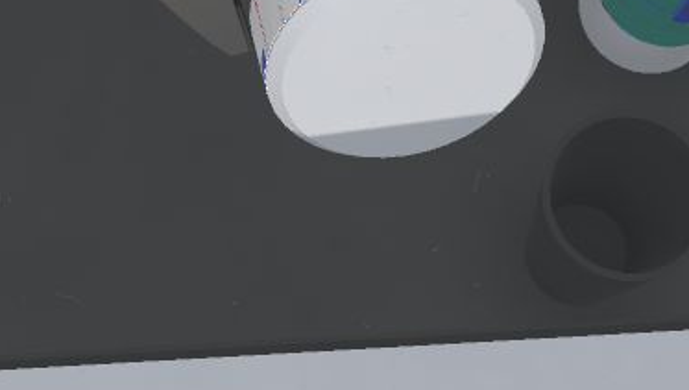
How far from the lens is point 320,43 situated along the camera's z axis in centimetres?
61.6

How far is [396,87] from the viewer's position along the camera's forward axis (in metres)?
0.64

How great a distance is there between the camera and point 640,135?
2.664 ft

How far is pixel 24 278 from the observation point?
88.0 cm

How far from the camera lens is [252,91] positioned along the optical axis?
2.966 ft

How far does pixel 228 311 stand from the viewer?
88.3 centimetres
